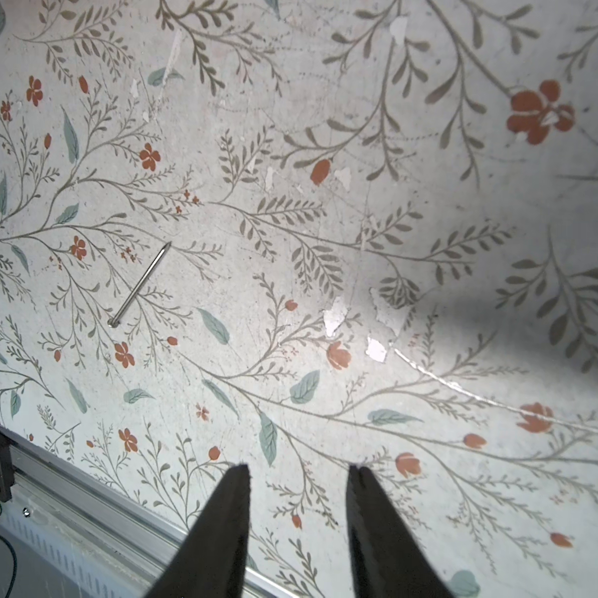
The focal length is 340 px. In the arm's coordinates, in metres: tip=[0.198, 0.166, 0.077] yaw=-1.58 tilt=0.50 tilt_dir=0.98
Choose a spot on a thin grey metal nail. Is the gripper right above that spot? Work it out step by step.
Thin grey metal nail: at (114, 320)
Spot straight below the gripper: (367, 378)
Offset right in the picture ~ -0.173 m
Offset up in the picture ~ 0.005 m
Picture right, in the arm's axes = (cos(yaw), sin(yaw)) = (cos(-1.58), sin(-1.58)) = (-0.009, -1.000)
Picture up, in the arm's axes = (-sin(yaw), cos(yaw)) = (1.000, -0.009)
Move = offset right * picture right + offset up * picture up = -0.173 * (-0.009, -1.000) + 0.005 * (1.000, -0.009) = (0.007, 0.173) m
Goal = tip + move = (0.198, 0.166) + (0.007, 0.173) = (0.205, 0.339) m
Distance to move = sqrt(0.007**2 + 0.173**2) = 0.173 m
Lined up (within 0.02 m)? 0.173 >= 0.02, so no
